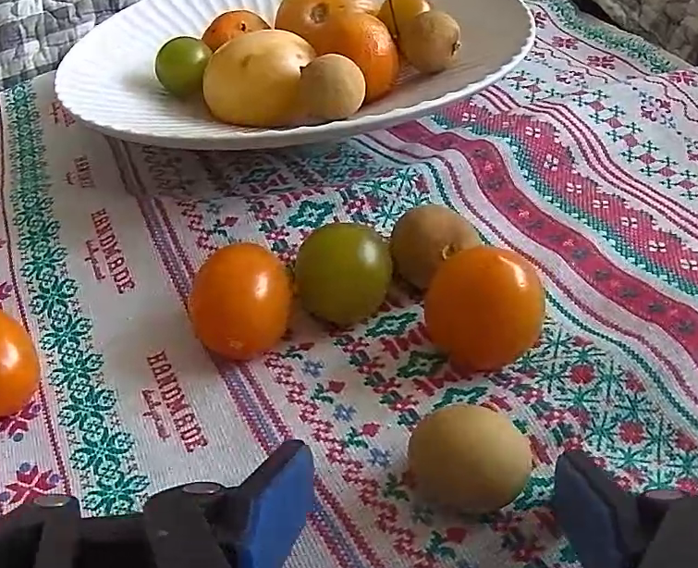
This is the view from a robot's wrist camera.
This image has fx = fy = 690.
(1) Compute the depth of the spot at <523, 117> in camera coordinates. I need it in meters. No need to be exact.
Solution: ~0.27m.
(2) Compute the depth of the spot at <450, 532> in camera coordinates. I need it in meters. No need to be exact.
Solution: ~0.15m.
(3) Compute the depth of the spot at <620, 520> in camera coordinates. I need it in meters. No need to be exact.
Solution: ~0.10m.
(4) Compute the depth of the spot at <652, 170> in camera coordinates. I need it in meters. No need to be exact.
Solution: ~0.26m.
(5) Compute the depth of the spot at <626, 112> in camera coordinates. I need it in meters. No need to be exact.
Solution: ~0.28m.
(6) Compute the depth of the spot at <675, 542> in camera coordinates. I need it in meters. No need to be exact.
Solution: ~0.08m.
